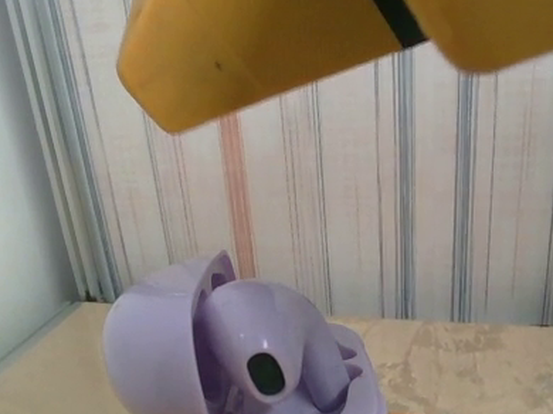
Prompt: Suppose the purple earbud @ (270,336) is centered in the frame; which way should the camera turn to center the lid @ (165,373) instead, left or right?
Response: Left.

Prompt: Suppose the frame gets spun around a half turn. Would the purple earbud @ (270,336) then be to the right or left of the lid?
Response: Left.

